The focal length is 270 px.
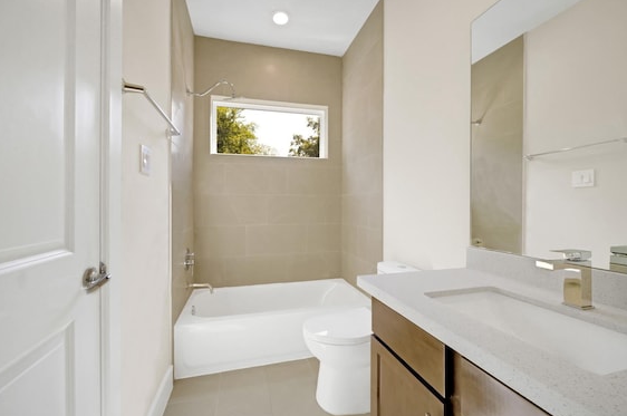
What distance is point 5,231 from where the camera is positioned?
0.50 m

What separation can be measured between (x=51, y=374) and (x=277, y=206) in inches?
90.0

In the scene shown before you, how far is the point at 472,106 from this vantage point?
4.45ft

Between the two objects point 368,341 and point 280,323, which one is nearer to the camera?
point 368,341

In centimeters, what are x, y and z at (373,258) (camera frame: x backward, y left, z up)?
(-236, -51, -44)

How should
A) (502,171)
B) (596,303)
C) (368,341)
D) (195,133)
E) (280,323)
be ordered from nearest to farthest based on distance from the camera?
(596,303)
(502,171)
(368,341)
(280,323)
(195,133)

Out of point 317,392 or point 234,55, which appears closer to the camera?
point 317,392

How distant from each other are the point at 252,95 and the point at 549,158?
8.10 feet

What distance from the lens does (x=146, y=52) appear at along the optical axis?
1.35 m

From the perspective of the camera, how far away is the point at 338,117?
3.01 metres

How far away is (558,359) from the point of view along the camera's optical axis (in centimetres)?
51

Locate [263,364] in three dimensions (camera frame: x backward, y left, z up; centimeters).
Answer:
(-202, 37, -117)

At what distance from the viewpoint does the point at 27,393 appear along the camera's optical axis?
54cm

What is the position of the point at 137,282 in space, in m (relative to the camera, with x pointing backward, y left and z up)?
(-1.22, 0.80, -0.34)

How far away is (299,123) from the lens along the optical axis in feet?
9.81

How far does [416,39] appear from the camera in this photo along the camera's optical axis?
180 centimetres

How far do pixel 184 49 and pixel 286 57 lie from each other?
1022 millimetres

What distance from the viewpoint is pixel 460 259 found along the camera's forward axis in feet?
4.74

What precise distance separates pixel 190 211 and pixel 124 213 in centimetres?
140

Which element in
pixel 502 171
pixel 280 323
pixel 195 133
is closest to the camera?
pixel 502 171

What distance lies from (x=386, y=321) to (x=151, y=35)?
1.75 metres

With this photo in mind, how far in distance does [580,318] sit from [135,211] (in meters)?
1.60

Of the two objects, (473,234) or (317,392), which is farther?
(317,392)
